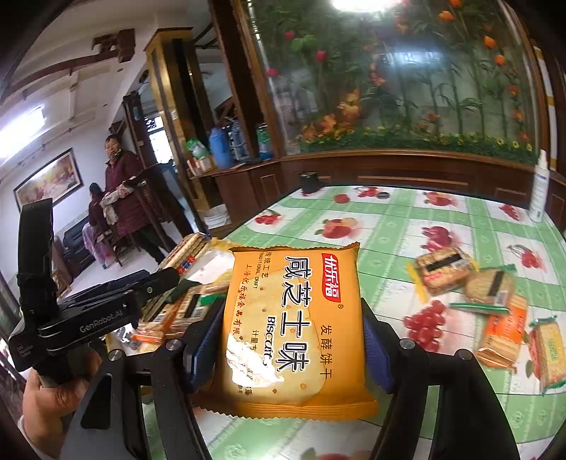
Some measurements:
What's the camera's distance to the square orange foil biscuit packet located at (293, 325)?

Its depth is about 3.6 inches.

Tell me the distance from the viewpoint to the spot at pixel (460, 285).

Depth: 8.6 inches.

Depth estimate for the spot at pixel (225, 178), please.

65.0 inches, roughly.

